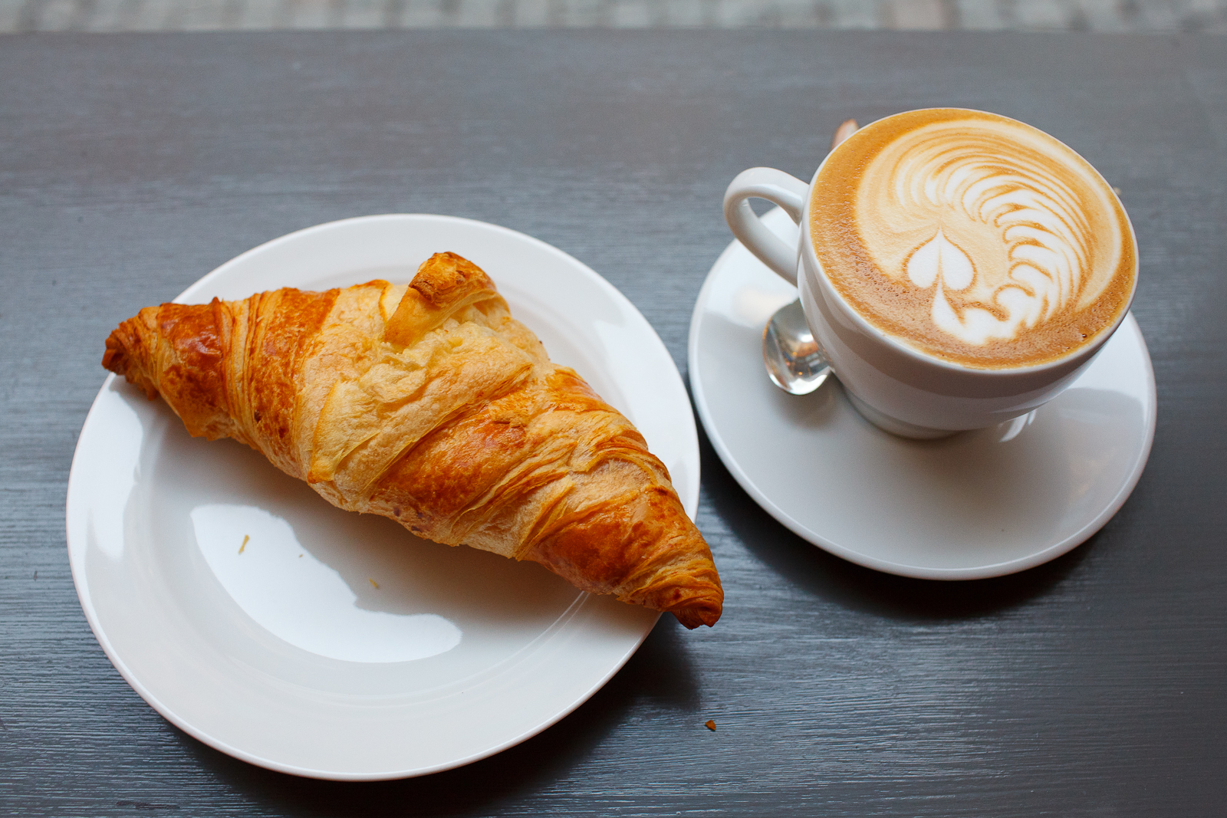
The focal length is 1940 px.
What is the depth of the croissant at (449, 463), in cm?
59.9
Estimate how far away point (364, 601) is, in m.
0.611
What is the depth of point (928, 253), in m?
0.597
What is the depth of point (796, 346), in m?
0.652
